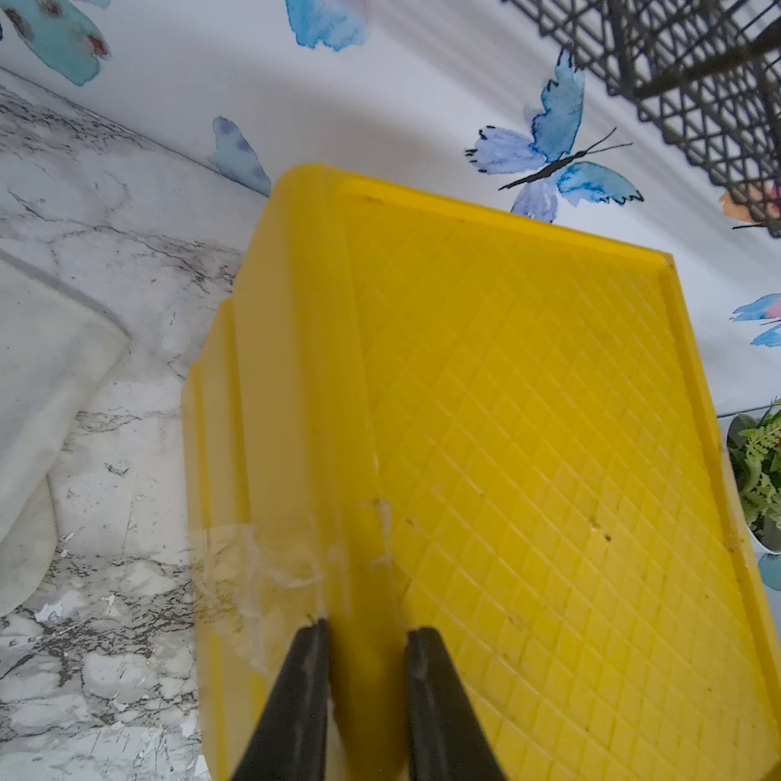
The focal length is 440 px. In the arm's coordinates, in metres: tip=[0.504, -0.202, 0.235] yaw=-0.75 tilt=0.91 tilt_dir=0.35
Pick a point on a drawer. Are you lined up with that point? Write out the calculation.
Drawer: pixel (538, 405)
Going straight down, the gripper lands at: (359, 646)
Offset right in the image: about 0.058 m
Offset up in the image: about 0.058 m
Image right, in the arm's axes = (cos(yaw), sin(yaw)) = (cos(-0.75), sin(-0.75)) = (0.732, -0.682)
Image up, in the arm's axes = (-sin(yaw), cos(yaw)) = (0.682, 0.732)
Move = offset right * image right + offset up * image up = 0.058 * (0.732, -0.682) + 0.058 * (0.682, 0.732) = (0.082, 0.003) m
New position = tip + move = (0.504, -0.202) + (0.082, 0.003) = (0.586, -0.199) m
Length of the move = sqrt(0.082^2 + 0.003^2) = 0.082 m
Lined up (within 0.02 m)? 0.082 >= 0.02, so no
